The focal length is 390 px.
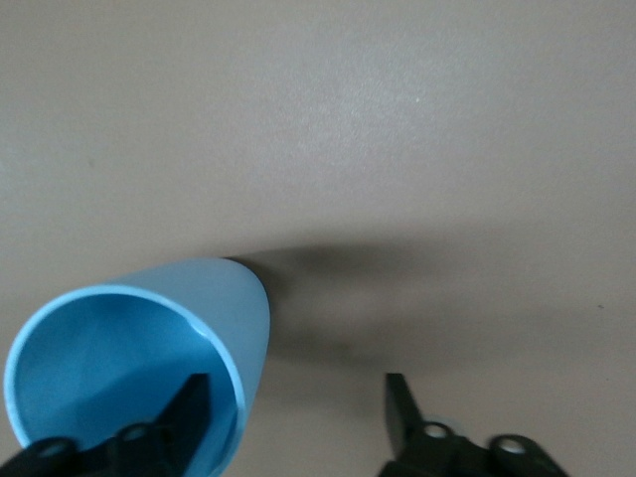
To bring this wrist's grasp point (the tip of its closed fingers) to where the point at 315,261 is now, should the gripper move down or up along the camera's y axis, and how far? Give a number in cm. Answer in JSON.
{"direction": "up", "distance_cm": 5.2}

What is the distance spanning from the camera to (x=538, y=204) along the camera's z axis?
0.199 meters

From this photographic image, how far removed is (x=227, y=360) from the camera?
123mm

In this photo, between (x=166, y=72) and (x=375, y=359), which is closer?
(x=166, y=72)

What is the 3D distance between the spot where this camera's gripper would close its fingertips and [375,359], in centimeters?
6.9

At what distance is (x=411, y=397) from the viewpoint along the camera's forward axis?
13.3 centimetres

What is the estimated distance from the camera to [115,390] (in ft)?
0.529

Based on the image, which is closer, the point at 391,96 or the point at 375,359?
the point at 391,96

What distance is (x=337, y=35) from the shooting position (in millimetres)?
189

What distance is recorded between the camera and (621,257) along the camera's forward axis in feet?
0.664

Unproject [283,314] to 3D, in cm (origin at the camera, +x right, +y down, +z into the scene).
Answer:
(-2.1, 4.0, 21.7)

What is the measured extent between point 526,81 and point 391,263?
113mm

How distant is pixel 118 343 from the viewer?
0.168m

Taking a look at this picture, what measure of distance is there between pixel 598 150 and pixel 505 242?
0.064m

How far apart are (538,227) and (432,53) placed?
0.105 m

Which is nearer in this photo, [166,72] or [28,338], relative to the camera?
[28,338]

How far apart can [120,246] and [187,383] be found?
10.6cm

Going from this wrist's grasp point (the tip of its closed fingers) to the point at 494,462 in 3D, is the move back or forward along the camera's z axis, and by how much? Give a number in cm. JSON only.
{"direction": "back", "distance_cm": 6.6}

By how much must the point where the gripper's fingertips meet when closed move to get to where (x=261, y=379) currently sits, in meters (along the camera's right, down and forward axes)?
(-0.024, 0.018, 0.062)

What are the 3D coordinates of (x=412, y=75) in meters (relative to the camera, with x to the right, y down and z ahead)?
(0.046, -0.084, 0.191)

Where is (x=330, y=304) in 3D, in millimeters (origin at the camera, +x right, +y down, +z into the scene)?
(5, 34, 215)

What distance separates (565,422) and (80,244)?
296 mm

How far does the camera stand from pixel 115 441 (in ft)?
0.353

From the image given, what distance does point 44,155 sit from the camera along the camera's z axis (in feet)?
0.680

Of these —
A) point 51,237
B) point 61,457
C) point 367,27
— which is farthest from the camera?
point 51,237

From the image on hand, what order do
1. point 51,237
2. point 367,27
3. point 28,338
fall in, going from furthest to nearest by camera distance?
point 51,237 → point 367,27 → point 28,338
